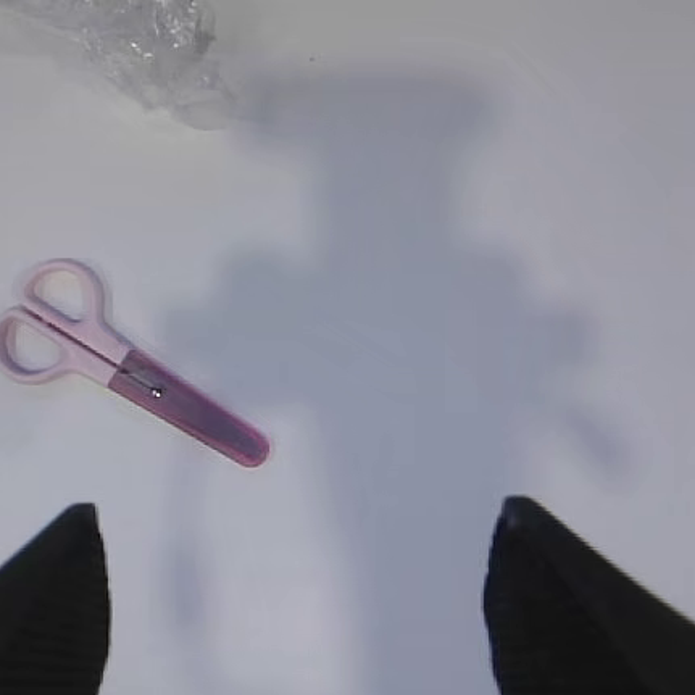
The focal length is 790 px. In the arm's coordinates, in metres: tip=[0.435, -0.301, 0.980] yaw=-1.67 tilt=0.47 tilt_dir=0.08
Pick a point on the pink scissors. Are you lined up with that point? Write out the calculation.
Pink scissors: at (94, 353)
Going straight down, the gripper lands at: (326, 438)
Error right in the image: about -0.094 m
Error up in the image: about 0.034 m
Image right, in the arm's axes = (cos(yaw), sin(yaw)) = (cos(-1.67), sin(-1.67)) = (-0.099, -0.995)
Image up, in the arm's axes = (-sin(yaw), cos(yaw)) = (0.995, -0.099)
Move = error right * image right + error up * image up = -0.094 * (-0.099, -0.995) + 0.034 * (0.995, -0.099) = (0.043, 0.090) m
New position = tip + move = (0.435, -0.301) + (0.043, 0.090) = (0.478, -0.211) m
Length of the move = sqrt(0.043^2 + 0.090^2) = 0.100 m
Lined up (within 0.02 m)? 0.100 >= 0.02, so no
